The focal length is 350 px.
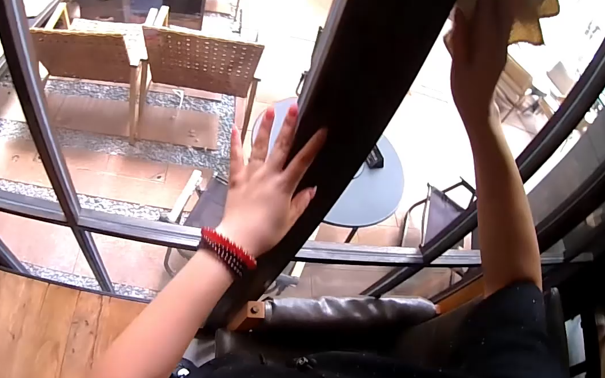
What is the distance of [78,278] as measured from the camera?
130.7 centimetres

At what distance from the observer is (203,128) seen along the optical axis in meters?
2.085

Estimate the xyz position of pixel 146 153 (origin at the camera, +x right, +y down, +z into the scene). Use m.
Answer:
(-0.876, -0.201, 1.849)

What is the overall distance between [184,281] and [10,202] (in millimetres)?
501

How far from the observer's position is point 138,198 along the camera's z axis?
1.680 metres

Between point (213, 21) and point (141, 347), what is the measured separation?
3.122 meters

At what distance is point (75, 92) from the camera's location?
74.38 inches

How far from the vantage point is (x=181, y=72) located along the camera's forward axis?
173.2 centimetres

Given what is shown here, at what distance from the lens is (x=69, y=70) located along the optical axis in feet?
4.906

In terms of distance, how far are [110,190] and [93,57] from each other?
0.703 m

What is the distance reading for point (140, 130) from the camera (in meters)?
1.921

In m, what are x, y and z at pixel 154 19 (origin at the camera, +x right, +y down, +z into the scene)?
(-0.803, -0.987, 1.726)

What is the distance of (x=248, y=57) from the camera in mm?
1574

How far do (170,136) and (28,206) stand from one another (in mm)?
1513

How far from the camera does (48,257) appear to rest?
129.2 cm

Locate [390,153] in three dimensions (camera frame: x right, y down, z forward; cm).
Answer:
(45.5, -17.4, 176.0)
